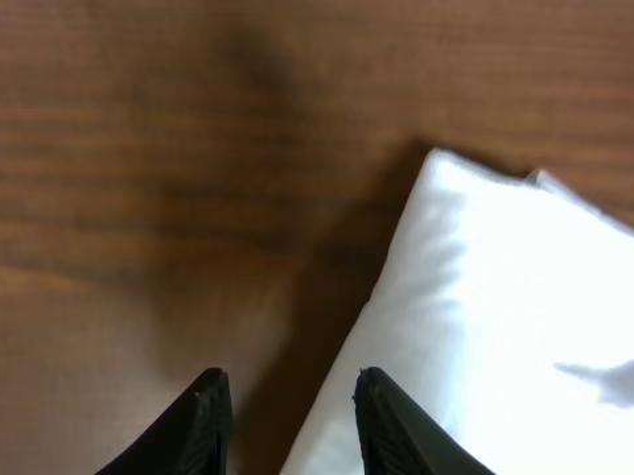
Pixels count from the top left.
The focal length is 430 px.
jaw tips to the white fabric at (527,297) forward along the tool axis: 3 inches.
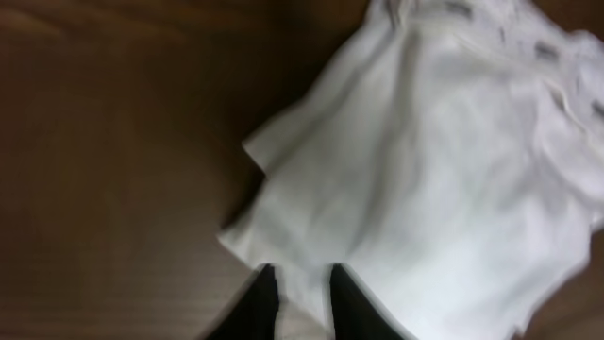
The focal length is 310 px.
jaw tips to the white fabric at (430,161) forward along the tool axis: 4 inches.
